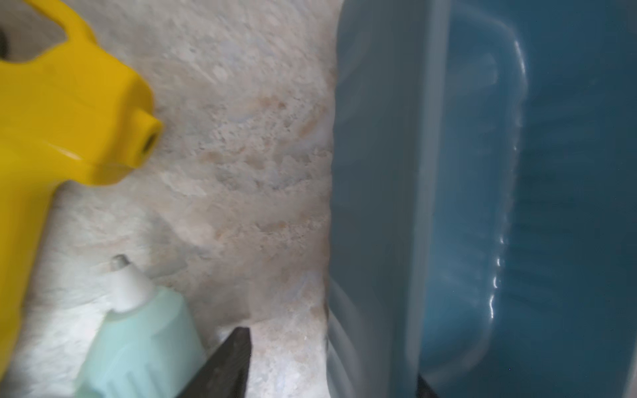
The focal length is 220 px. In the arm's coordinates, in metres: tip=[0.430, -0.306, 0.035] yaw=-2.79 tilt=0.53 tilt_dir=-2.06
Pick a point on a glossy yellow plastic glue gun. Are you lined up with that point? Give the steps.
Glossy yellow plastic glue gun: pixel (68, 114)
Where the gripper would land: (292, 306)
Gap right in the picture ≈ -0.071 m
Gap up in the picture ≈ 0.079 m
Picture right, in the arm's axes = (cos(yaw), sin(yaw)) = (cos(-2.79), sin(-2.79)) = (-0.939, -0.344)
Picture up, in the arm's axes = (-sin(yaw), cos(yaw)) = (0.344, -0.939)
Move = gap right × picture right + gap up × picture up = -0.071 × (-0.939, -0.344) + 0.079 × (0.344, -0.939) = (0.094, -0.050) m
New position = tip + move = (0.430, -0.306) + (0.094, -0.050) = (0.524, -0.356) m
Distance to move = √(0.094² + (-0.050)²) = 0.106 m
Lined up (within 0.02 m)? 0.106 ≥ 0.02, so no
